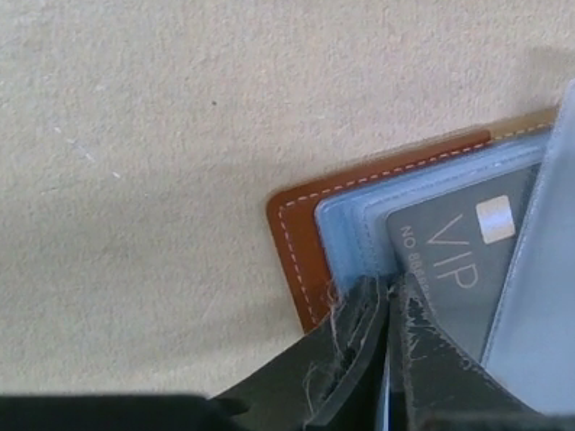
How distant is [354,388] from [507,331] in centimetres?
8.6

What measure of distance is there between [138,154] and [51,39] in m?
0.03

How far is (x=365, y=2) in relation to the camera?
0.449 feet

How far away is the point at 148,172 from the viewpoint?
148 millimetres

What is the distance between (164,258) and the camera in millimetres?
156

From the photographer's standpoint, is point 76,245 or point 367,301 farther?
point 76,245

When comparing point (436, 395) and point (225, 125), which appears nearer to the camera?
point (436, 395)

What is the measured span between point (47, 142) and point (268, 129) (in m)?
0.05

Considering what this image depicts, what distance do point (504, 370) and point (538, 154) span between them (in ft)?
0.19

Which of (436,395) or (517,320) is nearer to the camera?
(436,395)

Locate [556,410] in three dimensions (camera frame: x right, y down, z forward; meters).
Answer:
(0.073, 0.054, 0.161)

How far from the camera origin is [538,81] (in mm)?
145

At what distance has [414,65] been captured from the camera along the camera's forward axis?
143 mm

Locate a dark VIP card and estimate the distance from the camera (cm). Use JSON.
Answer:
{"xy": [458, 259], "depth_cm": 15.1}

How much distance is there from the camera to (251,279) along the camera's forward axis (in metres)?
0.16

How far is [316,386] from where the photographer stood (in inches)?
3.25

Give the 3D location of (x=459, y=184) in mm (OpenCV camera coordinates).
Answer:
(42, -7, 146)

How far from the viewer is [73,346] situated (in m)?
0.16
